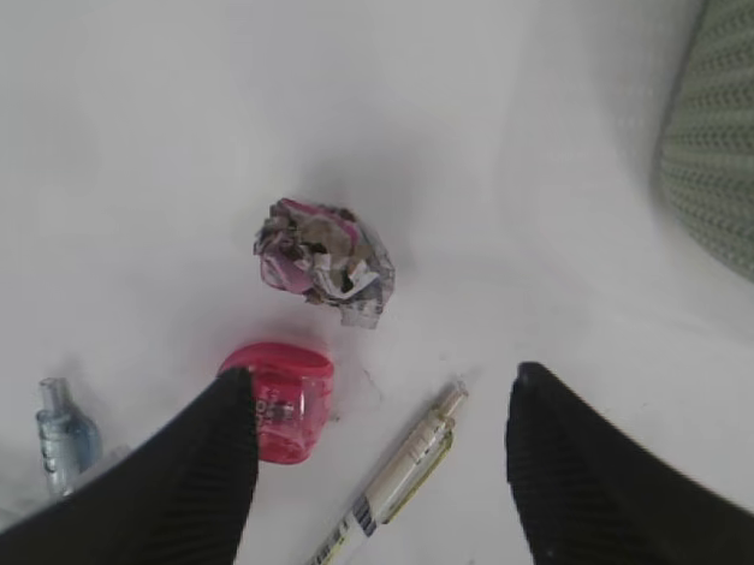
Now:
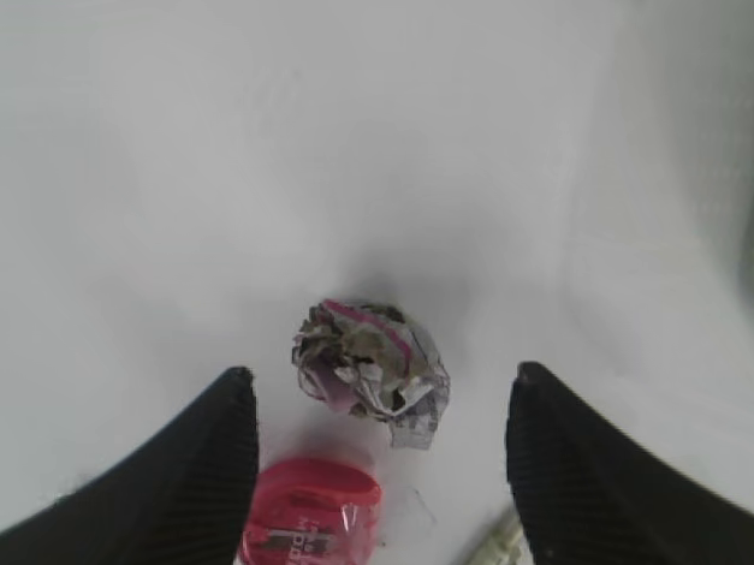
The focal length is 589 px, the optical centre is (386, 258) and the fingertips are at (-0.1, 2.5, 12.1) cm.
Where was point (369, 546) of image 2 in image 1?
[324, 414]
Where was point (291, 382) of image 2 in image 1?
[255, 275]
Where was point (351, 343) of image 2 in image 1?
[305, 231]
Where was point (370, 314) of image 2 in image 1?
[324, 211]
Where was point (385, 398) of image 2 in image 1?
[334, 277]
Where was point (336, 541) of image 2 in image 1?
[294, 410]
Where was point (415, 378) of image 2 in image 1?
[362, 262]
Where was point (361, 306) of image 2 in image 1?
[316, 206]
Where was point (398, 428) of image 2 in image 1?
[348, 309]
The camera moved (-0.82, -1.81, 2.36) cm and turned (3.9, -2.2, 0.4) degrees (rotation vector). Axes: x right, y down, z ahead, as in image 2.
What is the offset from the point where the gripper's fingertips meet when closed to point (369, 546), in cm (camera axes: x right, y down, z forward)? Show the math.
In image 1: (324, 414)
Lens distortion: small
Without the rotation = (324, 414) rotated by (-3.9, 2.2, -0.4) degrees = (347, 458)
Disparity in y = 458 - 546 = -88 px
Pixels from centre = 458 - 258 = 200 px
Depth = (focal length * move down - pixels from centre * move ahead) / disparity = (589 * (-1.81) - 200 * 2.36) / (-88) = (-1066.09 - 472) / (-88) = -1538.09 / (-88) = 17.5 cm
Right of the camera = (x - centre x) * depth / focal length = (369 - 386) * 17.5 / 589 = -0.5 cm
Down from the camera = (y - centre y) * depth / focal length = (546 - 258) * 17.5 / 589 = 8.6 cm
From the fingertips = (right, down, depth) - fingertips = (-0.5, 8.6, 17.5) - (-0.1, 2.5, 12.1) = (-0.4, 6.1, 5.4) cm
Would the fingertips close on that exact spot? no
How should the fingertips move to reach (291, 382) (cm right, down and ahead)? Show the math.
In image 1: (255, 275)
Lens distortion: small
Without the rotation = (255, 275) rotated by (-3.9, 2.2, -0.4) degrees = (278, 316)
Disparity in y = 316 - 382 = -66 px
Pixels from centre = 316 - 258 = 58 px
Depth = (focal length * move down - pixels from centre * move ahead) / disparity = (589 * (-1.81) - 58 * 2.36) / (-66) = (-1066.09 - 136.88) / (-66) = -1202.97 / (-66) = 18.2 cm
Right of the camera = (x - centre x) * depth / focal length = (291 - 386) * 18.2 / 589 = -2.9 cm
Down from the camera = (y - centre y) * depth / focal length = (382 - 258) * 18.2 / 589 = 3.8 cm
From the fingertips = (right, down, depth) - fingertips = (-2.9, 3.8, 18.2) - (-0.1, 2.5, 12.1) = (-2.8, 1.3, 6.1) cm
Would the fingertips close on that exact spot? no
